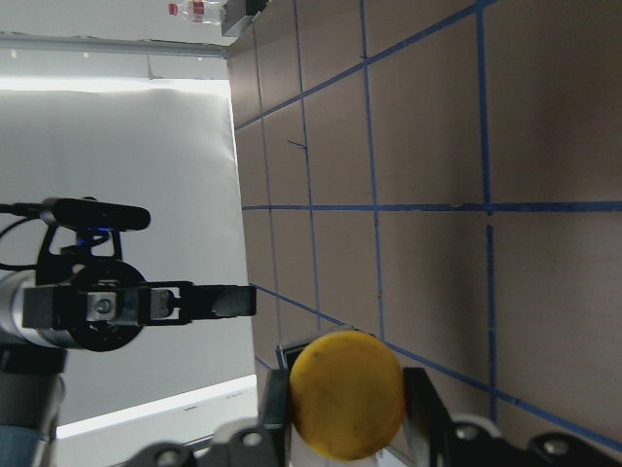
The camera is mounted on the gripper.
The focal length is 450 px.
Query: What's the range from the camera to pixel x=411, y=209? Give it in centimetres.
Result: 69.2 centimetres
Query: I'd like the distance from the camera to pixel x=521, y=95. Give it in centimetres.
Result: 50.1 centimetres
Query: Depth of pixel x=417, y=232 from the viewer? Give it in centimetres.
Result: 68.5 centimetres
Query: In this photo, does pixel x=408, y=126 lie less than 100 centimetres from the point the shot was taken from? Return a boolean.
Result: True
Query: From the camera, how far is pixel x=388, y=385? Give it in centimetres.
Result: 14.2 centimetres
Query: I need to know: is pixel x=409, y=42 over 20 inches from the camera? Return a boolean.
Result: True
